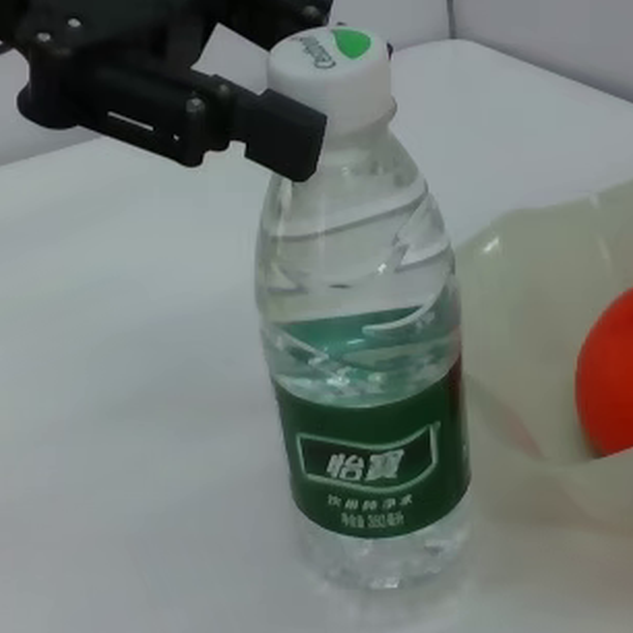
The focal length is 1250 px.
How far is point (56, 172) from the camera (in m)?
0.824
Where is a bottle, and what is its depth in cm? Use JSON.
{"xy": [373, 400], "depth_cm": 38.0}
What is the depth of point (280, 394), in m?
0.398
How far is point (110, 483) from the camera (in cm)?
50.3
